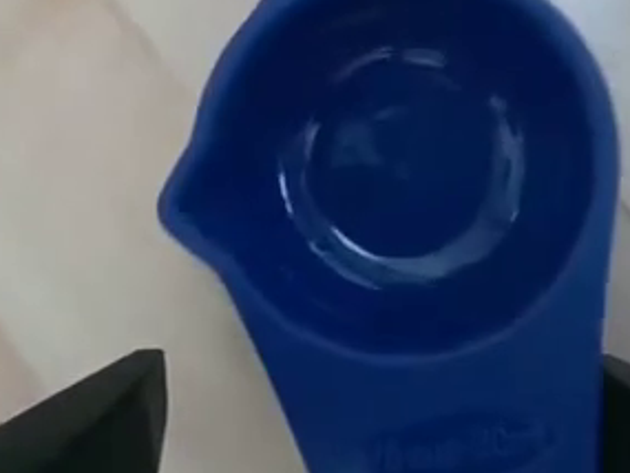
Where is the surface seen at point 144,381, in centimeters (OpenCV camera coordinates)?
(-2.2, 1.9, 9.3)

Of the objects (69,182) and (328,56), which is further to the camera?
(69,182)

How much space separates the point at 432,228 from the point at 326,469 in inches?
1.38

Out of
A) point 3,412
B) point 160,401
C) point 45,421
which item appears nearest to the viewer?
point 45,421

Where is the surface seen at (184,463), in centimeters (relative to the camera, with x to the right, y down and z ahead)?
(-2.1, 3.7, 11.6)

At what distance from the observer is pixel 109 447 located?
0.265 ft

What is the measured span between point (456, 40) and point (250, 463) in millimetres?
70

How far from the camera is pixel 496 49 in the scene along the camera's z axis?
0.088 meters

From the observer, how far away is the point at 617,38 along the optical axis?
103 mm

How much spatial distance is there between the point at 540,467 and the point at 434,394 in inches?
0.67

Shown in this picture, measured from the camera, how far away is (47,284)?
120mm

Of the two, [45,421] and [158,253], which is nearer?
[45,421]

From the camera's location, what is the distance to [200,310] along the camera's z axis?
0.377 ft

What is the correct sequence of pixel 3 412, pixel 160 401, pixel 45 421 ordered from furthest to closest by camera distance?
pixel 3 412
pixel 160 401
pixel 45 421

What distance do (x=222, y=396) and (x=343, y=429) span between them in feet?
0.118

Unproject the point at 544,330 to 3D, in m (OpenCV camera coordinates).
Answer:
(0.025, 0.010, 0.080)

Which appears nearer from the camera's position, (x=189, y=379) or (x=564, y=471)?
(x=564, y=471)

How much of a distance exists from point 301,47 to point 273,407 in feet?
0.182

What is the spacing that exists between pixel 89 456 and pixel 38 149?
6.2 centimetres

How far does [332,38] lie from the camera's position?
0.297ft

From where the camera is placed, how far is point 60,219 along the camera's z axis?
0.119 metres

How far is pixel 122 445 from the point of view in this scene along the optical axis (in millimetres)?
85

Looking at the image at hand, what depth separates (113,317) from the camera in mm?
118
